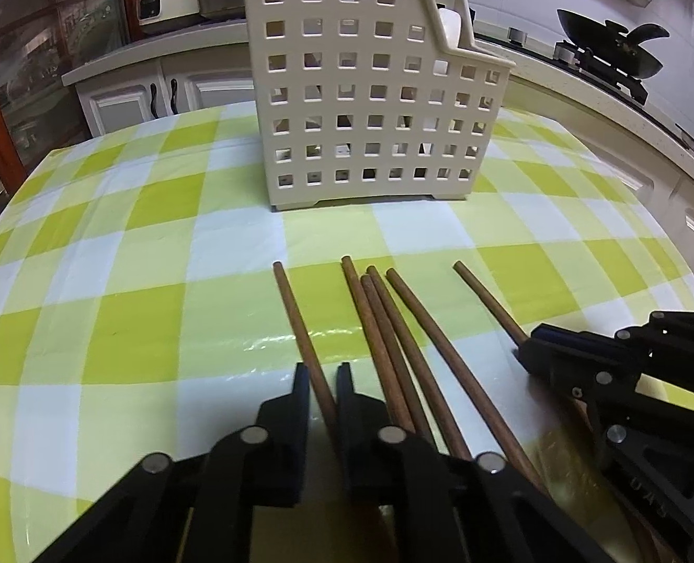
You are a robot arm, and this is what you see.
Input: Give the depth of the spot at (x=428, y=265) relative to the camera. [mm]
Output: roughly 176 mm
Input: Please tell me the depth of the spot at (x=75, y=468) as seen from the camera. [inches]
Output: roughly 3.4 in
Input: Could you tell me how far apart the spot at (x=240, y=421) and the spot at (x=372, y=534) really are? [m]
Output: roughly 0.069 m
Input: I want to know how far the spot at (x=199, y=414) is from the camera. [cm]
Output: roughly 11.6 cm
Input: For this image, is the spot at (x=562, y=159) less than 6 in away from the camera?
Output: nope
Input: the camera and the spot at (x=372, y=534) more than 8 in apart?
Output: nope
